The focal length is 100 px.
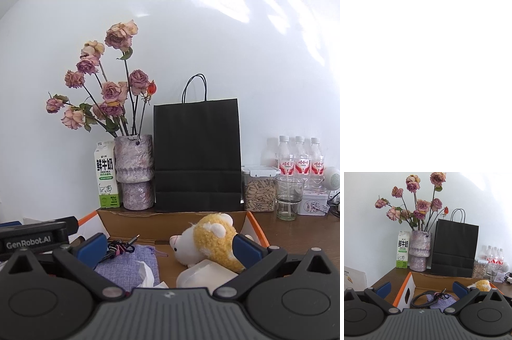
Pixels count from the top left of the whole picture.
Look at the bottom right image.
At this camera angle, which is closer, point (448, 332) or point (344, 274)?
point (448, 332)

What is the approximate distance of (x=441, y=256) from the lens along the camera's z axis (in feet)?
1.81

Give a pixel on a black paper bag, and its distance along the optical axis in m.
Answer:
[454, 249], 0.544 m

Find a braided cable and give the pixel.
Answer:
[423,299]

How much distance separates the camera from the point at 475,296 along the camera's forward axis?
0.256 ft

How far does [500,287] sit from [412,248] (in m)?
0.59

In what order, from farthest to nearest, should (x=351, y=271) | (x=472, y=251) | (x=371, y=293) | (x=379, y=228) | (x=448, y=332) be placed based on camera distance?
(x=351, y=271)
(x=379, y=228)
(x=472, y=251)
(x=371, y=293)
(x=448, y=332)

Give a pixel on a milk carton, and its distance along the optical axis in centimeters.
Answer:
(402, 250), 58.0 centimeters

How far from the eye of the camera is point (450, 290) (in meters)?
0.38

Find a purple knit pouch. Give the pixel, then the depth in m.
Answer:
(441,302), 0.254 m

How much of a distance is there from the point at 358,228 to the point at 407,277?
728 mm

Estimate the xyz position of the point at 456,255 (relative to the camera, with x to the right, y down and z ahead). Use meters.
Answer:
(0.166, -0.003, 0.546)

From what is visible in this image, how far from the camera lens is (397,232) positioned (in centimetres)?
65.7

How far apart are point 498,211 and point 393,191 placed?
777 mm

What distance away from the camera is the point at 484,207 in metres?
0.57

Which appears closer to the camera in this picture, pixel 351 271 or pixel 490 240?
pixel 490 240

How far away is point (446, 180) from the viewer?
556 millimetres

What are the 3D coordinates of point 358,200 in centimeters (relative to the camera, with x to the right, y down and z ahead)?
(-63.9, -53.2, 61.7)

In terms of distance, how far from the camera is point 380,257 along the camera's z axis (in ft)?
2.30

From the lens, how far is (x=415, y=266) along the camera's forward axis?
0.58 metres

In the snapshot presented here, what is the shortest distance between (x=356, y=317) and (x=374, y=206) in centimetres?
83.8
